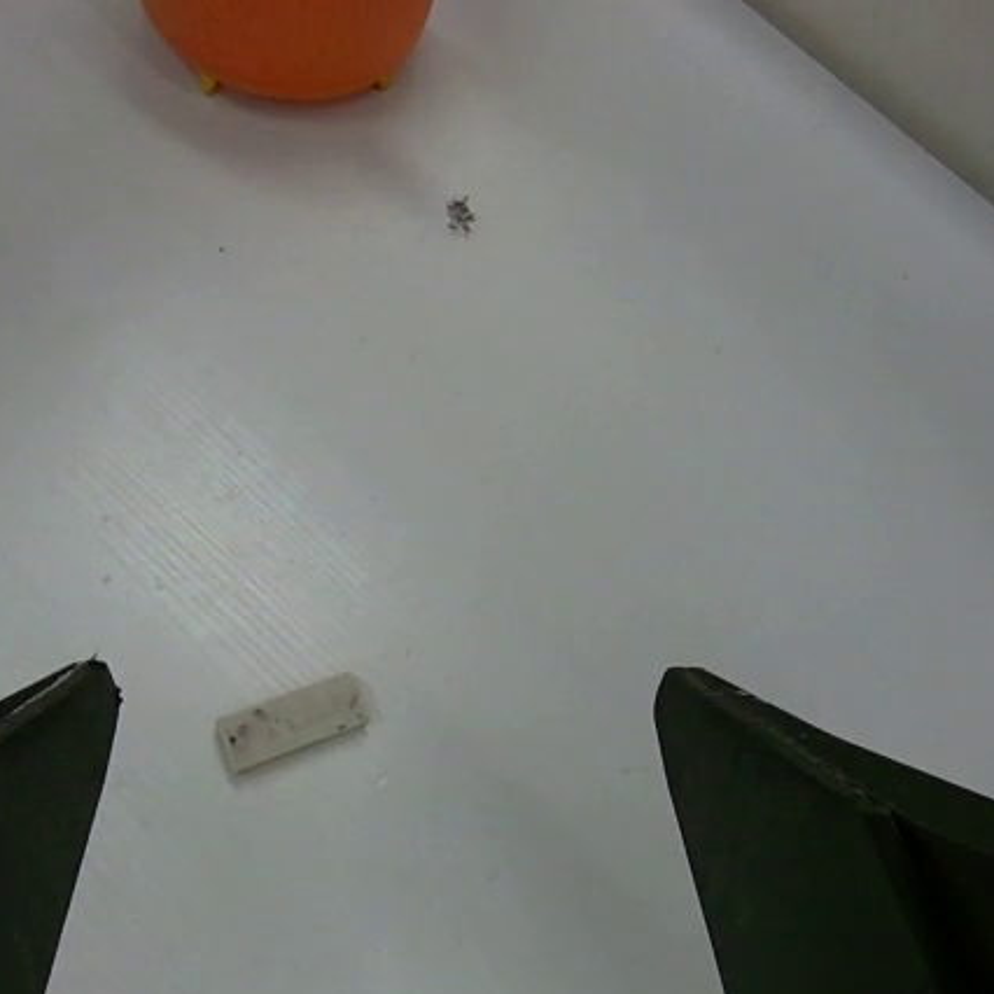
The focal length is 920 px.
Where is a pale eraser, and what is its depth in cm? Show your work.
Pixel: (327, 710)
Endpoints: (222, 748), (364, 694)
Size in the image = √((364 − 222)² + (748 − 694)²) = 152 px
Physical size ≈ 5.5 cm
Depth = focal length × physical size / size in the image = 920 × 5.5 / 152 = 33.3 cm
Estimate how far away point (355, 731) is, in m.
0.346
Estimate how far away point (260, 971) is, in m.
0.310
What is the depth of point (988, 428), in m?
0.452
